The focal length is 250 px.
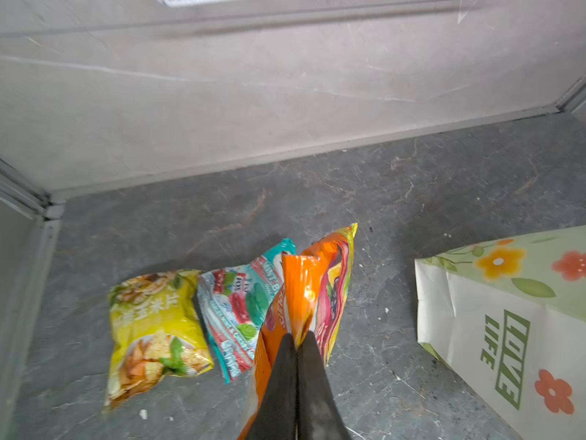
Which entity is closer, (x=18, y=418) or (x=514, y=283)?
(x=514, y=283)

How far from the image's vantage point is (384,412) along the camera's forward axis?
310 millimetres

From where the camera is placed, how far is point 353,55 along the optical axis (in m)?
0.374

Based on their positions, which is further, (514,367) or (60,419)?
(60,419)

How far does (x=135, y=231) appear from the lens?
0.415m

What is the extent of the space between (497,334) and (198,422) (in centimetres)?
33.4

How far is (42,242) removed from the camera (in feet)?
1.362

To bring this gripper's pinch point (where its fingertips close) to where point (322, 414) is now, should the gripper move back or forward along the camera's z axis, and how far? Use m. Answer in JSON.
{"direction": "back", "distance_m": 0.036}

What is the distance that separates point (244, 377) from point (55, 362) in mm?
246

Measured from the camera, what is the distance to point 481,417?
0.307 m

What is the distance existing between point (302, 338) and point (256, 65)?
37.3 cm

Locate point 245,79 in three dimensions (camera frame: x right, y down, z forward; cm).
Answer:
(-7.3, -20.2, 37.0)

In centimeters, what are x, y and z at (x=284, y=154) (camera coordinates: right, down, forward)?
(-1.7, -12.3, 49.0)

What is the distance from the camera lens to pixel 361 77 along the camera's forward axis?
16.12 inches

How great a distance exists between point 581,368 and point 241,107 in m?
0.457

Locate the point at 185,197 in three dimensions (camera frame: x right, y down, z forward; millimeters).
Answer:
(-192, -39, 444)

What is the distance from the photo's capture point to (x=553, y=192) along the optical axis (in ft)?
1.501

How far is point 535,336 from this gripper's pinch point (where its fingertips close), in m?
0.207

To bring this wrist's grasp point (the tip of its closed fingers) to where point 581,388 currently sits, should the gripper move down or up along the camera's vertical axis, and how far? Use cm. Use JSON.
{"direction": "down", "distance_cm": 5.8}

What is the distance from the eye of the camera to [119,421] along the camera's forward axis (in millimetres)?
307

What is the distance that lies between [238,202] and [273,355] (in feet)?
1.184

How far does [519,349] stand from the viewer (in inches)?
7.88

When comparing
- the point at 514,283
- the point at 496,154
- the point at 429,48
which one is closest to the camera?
the point at 514,283

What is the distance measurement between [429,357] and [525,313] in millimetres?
176

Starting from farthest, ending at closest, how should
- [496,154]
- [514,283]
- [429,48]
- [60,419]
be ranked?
[496,154], [429,48], [60,419], [514,283]

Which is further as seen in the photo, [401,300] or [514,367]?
[401,300]

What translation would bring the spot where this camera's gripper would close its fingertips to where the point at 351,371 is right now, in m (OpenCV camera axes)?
(0.075, 0.139, 0.232)
